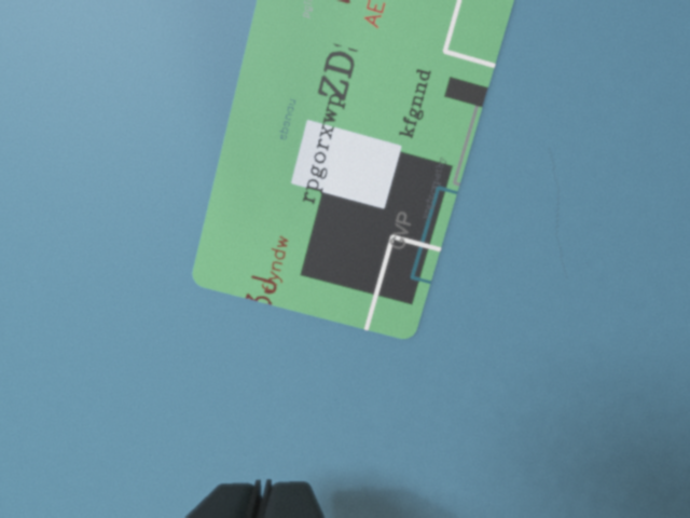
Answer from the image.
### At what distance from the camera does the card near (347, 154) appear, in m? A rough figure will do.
0.14 metres

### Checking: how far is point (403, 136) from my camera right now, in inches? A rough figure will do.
6 inches

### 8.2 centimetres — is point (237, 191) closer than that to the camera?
no

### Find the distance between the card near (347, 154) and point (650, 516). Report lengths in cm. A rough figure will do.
12 centimetres

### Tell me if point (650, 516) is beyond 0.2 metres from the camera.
no

